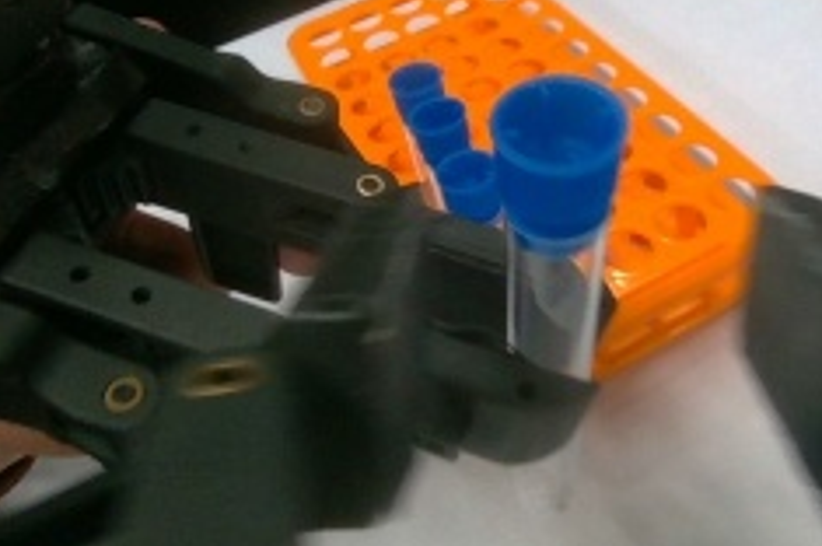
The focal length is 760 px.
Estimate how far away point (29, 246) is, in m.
0.12
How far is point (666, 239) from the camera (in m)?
0.26
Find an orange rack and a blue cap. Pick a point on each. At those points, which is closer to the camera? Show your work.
Orange rack: pixel (470, 19), depth ~ 37.5 cm
Blue cap: pixel (557, 117), depth ~ 9.2 cm
Comparison: 9.2 < 37.5
Answer: blue cap
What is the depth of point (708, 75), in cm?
39.0
